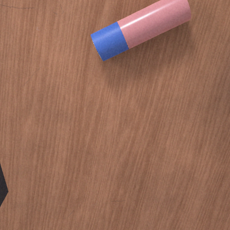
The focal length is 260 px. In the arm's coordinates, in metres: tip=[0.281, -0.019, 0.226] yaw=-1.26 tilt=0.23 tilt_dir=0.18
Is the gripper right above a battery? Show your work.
Battery: at (141, 26)
Going straight down, the gripper lands at: (121, 97)
Error right in the image ≈ 0.014 m
Error up in the image ≈ 0.054 m
Image right, in the arm's axes = (cos(yaw), sin(yaw)) = (cos(-1.26), sin(-1.26)) = (0.306, -0.952)
Image up, in the arm's axes = (-sin(yaw), cos(yaw)) = (0.952, 0.306)
Move = error right × image right + error up × image up = 0.014 × (0.306, -0.952) + 0.054 × (0.952, 0.306) = (0.056, 0.003) m
New position = tip + move = (0.281, -0.019) + (0.056, 0.003) = (0.337, -0.016) m
Distance to move = √(0.056² + 0.003²) = 0.056 m
Lined up (within 0.02 m)? 0.056 ≥ 0.02, so no
